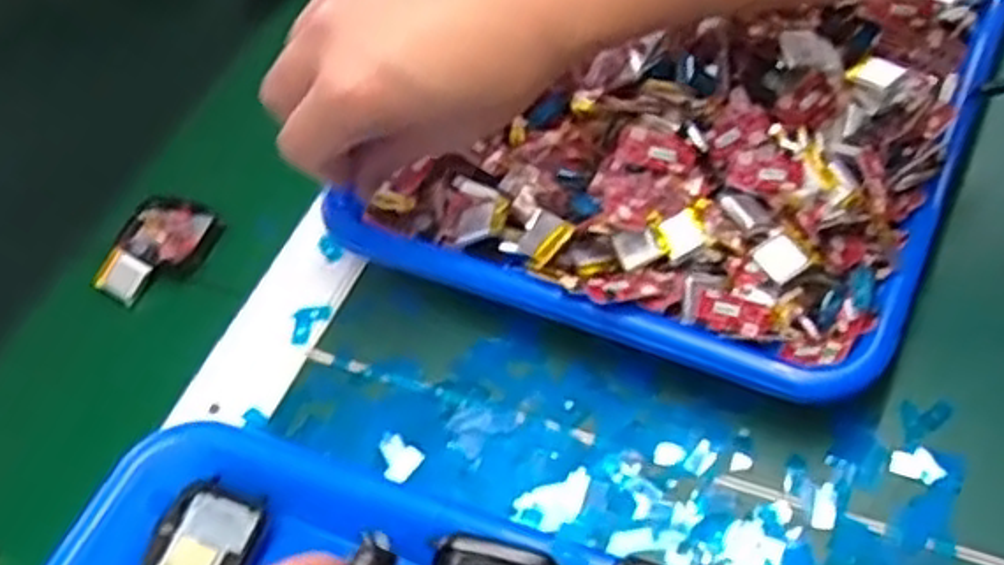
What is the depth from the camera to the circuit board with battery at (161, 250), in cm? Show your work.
Edges: (193, 201), (121, 304)
Actual size parallel to the image plane ~ 5.9 cm
Apparent size = sqrt((193 - 121)**2 + (304 - 201)**2) = 126 px
Focal length ~ 1010 px
Distance from the camera = focal length * actual size / apparent size = 1010 * 5.9 / 126 = 47.3 cm
